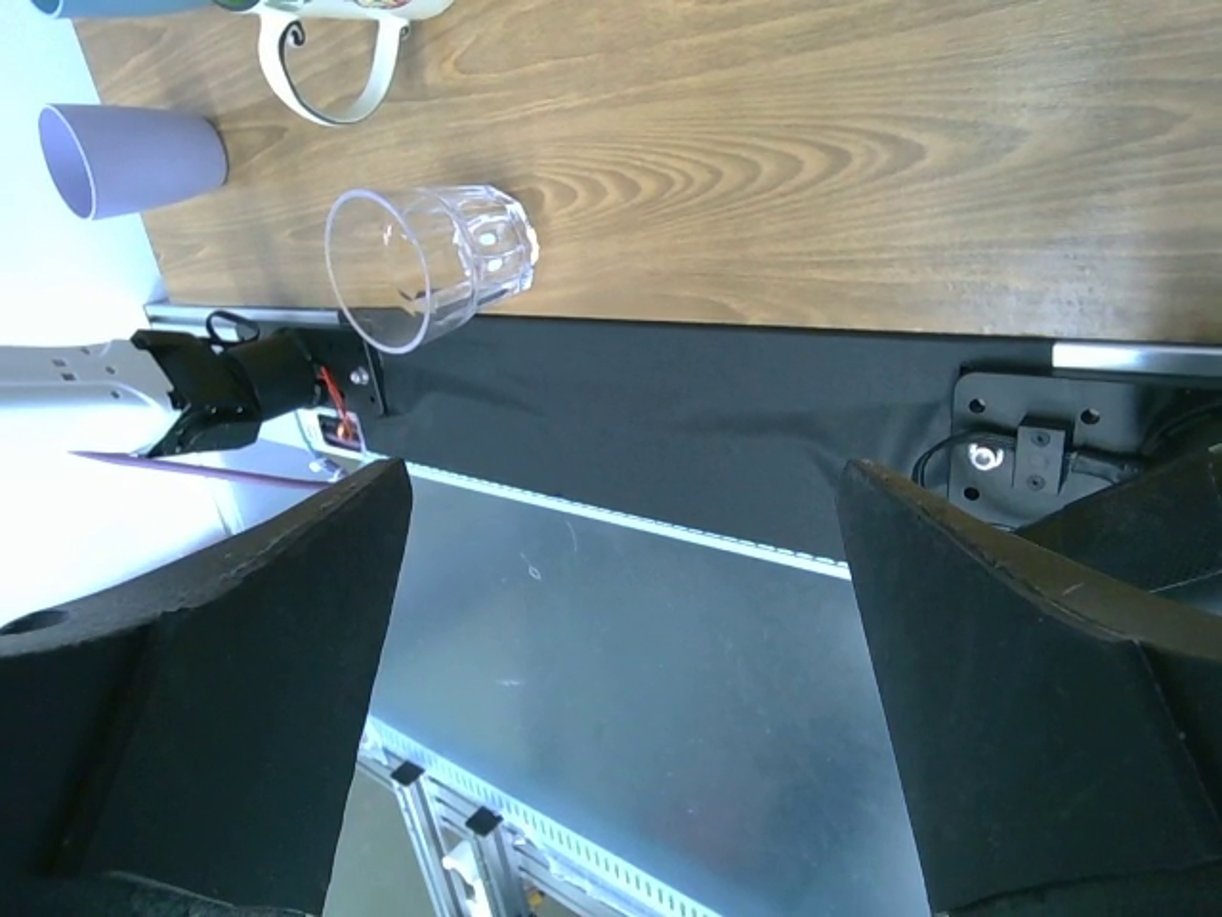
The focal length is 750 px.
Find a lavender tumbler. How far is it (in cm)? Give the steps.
Position in the image: (117, 161)
Edges: (132, 107), (132, 213)
Size in pixels = 213 − 107 = 106 px
Physical size ≈ 7.8 cm
Depth = focal length × physical size ÷ size in pixels = 750 × 7.8 ÷ 106 = 55.2 cm
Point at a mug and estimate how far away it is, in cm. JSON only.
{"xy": [281, 29], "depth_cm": 37.0}
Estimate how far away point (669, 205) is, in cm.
38.7
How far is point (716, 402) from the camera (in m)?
0.401
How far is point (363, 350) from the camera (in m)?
0.579
